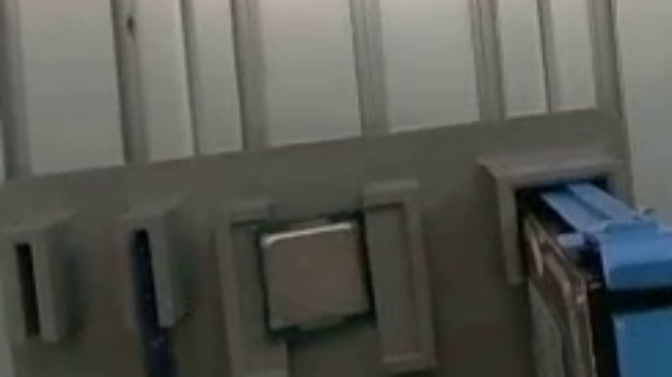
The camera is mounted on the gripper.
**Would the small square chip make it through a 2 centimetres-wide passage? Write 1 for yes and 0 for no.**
0

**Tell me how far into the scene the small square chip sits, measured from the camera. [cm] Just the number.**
34.8

